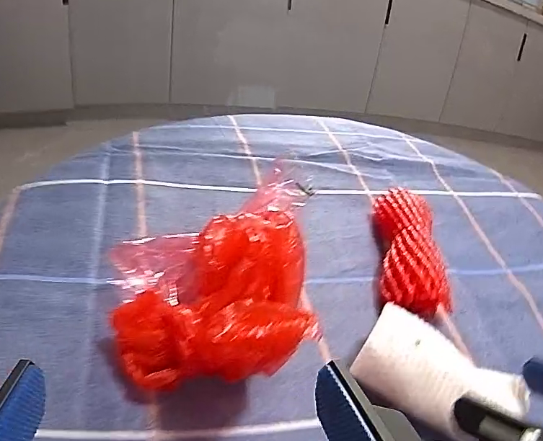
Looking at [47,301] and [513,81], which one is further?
[513,81]

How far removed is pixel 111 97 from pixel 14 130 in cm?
41.8

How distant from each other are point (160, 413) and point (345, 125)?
1.151 feet

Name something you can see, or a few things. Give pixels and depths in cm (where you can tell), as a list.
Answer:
- red bag (215, 305)
- white sleeve (417, 364): 20.0 cm

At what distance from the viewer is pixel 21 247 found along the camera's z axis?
0.767ft

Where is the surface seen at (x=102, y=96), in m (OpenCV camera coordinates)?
(-0.638, -0.497, 1.603)

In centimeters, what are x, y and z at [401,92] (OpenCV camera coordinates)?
(61.0, -58.1, 192.8)

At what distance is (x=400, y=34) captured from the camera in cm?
174.4

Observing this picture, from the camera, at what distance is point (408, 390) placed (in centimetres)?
19.6

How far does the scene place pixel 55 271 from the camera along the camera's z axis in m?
0.226

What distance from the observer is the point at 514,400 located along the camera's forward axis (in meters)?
0.188

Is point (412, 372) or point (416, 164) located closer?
point (412, 372)

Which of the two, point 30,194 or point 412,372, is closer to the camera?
point 412,372

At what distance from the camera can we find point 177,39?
154.6 centimetres

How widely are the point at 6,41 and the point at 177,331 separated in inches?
64.48

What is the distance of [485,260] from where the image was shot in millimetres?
320

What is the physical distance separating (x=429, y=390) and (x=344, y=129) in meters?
0.299

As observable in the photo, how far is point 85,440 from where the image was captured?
0.514ft
